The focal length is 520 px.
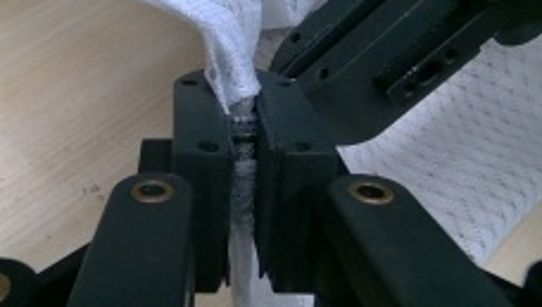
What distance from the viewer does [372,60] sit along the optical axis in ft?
0.32

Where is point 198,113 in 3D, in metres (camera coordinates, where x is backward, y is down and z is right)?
(-0.093, -0.007, -0.013)

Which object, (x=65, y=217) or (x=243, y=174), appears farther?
(x=65, y=217)

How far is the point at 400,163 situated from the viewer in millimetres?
188

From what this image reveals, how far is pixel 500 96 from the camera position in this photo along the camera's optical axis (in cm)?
20.8

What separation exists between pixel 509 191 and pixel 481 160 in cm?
1.4

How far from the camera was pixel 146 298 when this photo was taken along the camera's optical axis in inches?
2.17

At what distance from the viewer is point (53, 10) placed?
0.18m

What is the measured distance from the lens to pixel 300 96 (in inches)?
3.82

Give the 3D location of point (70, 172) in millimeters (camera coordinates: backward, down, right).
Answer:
(-158, 6, -64)

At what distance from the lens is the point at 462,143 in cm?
19.8

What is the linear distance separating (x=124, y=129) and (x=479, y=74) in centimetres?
13.5

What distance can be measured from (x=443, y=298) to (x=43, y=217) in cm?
12.6

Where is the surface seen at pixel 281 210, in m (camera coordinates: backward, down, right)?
(-0.082, 0.009, 0.001)

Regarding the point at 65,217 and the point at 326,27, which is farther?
the point at 65,217

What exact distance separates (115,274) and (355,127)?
6.8cm

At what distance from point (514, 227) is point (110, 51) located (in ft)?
0.51

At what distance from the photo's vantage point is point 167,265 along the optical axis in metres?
0.06

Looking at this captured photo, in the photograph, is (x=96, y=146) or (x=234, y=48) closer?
(x=234, y=48)

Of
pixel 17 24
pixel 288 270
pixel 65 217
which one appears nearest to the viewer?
pixel 288 270

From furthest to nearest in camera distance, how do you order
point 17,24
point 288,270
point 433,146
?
1. point 433,146
2. point 17,24
3. point 288,270

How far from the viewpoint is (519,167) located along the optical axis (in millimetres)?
200

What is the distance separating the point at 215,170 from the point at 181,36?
0.398ft
